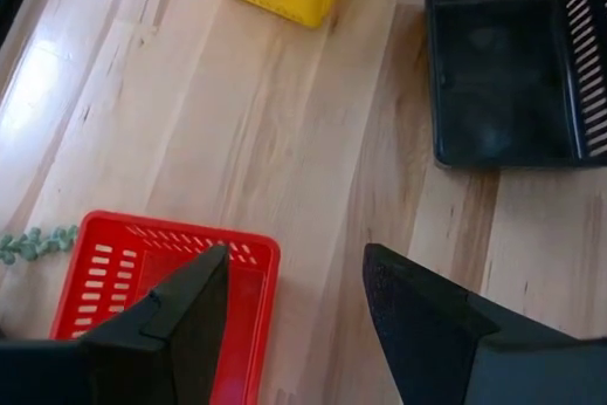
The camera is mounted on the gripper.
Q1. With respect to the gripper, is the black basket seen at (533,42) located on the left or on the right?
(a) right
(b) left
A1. a

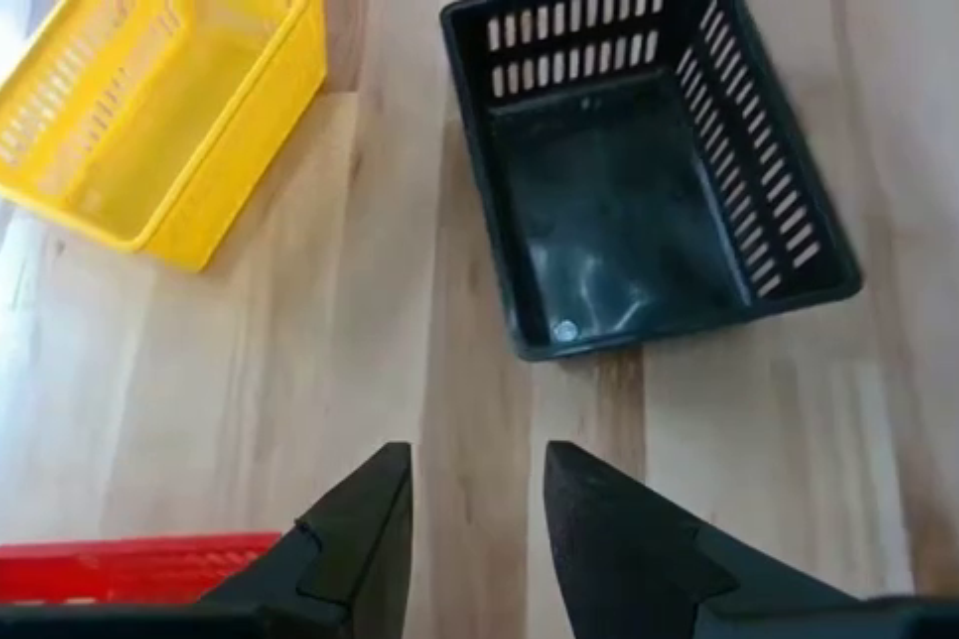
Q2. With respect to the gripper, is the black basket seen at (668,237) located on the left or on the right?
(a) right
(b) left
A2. a

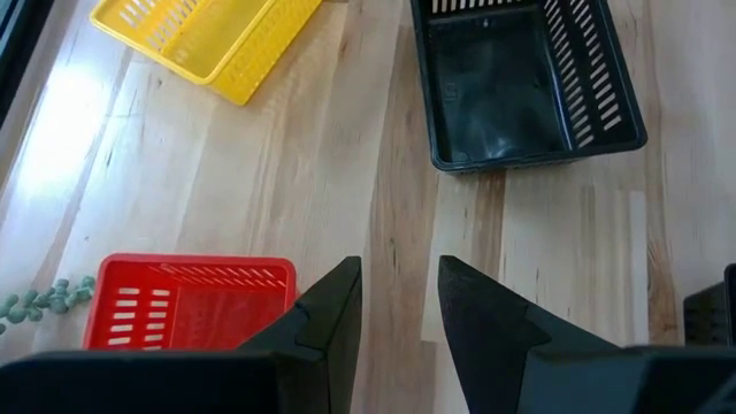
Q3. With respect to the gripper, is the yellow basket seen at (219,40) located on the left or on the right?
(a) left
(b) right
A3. a

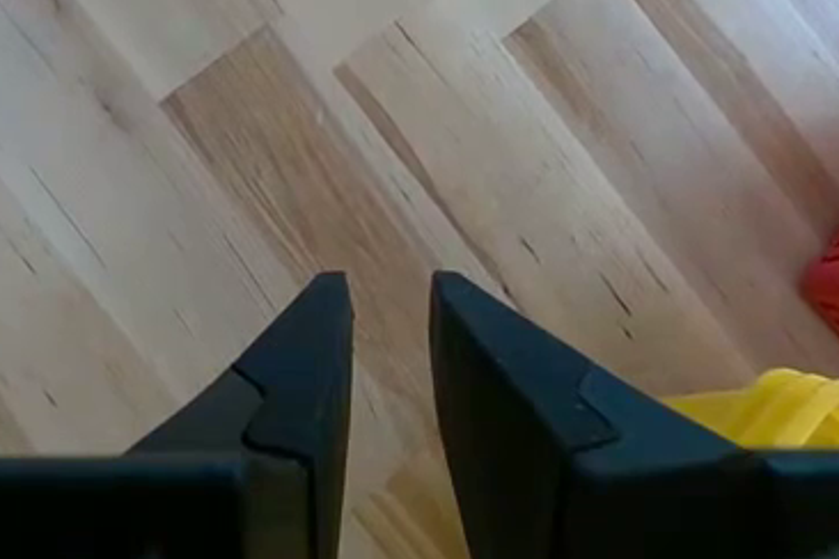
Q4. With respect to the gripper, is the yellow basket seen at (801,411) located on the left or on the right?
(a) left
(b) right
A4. b

